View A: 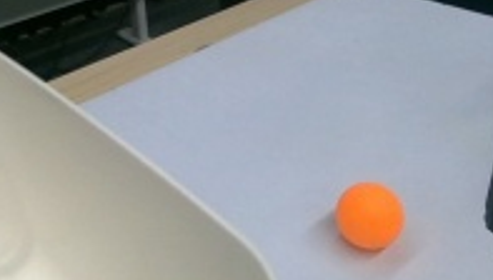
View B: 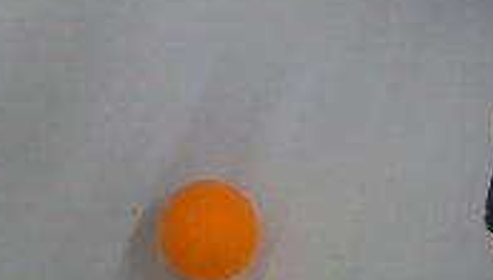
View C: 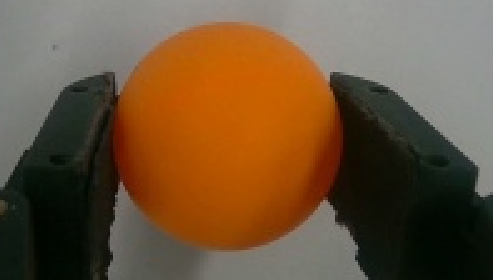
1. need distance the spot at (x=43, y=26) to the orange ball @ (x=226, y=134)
That's roughly 87 millimetres.
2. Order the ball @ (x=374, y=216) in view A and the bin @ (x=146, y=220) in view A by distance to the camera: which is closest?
I'd say the bin.
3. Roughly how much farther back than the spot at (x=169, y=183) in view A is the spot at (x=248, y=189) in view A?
Close to 233 millimetres.
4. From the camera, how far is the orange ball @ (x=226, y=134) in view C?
About 76 millimetres from the camera.
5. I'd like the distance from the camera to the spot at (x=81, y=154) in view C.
It's roughly 70 millimetres from the lens.
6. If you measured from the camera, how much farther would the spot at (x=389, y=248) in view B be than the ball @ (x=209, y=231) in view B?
Estimated 41 millimetres.
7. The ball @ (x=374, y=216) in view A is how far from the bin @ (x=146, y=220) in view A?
Approximately 175 millimetres.
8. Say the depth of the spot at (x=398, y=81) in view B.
Close to 278 millimetres.
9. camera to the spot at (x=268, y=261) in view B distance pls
Its depth is about 247 millimetres.
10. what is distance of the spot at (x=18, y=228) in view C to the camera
That's 61 millimetres.
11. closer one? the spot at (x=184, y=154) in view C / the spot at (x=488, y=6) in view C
The spot at (x=184, y=154) in view C.
